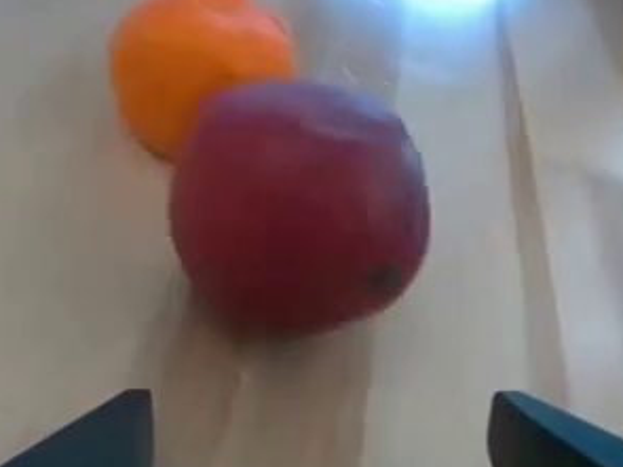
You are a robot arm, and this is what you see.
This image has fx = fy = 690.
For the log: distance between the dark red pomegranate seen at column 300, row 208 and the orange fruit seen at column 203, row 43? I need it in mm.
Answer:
57 millimetres.
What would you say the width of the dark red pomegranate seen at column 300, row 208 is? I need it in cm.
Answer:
4.5 centimetres.
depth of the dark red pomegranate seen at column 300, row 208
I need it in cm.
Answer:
11.0 centimetres.
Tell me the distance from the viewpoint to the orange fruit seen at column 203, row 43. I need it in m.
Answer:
0.145 metres.
